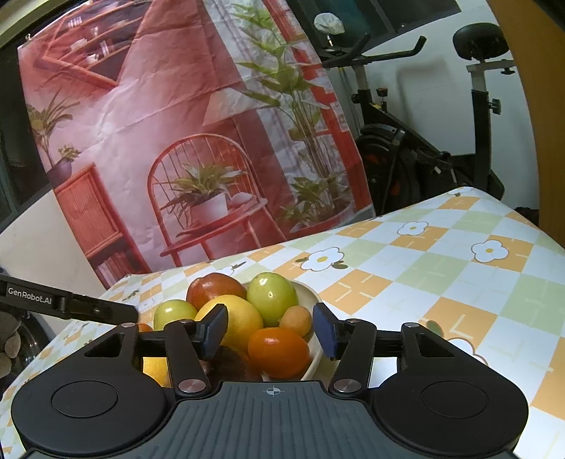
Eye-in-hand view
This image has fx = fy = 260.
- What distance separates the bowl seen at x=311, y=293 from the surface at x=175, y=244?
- About 83.8 centimetres, straight-line.
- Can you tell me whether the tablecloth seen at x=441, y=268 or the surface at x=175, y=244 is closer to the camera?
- The tablecloth seen at x=441, y=268 is nearer.
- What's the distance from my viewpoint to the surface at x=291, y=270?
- Depth: 34.1 centimetres.
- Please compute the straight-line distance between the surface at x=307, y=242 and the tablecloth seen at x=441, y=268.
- Looks like 22.4 centimetres.
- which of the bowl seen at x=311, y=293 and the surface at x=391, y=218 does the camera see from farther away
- It's the surface at x=391, y=218.
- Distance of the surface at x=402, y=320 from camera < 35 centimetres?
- yes
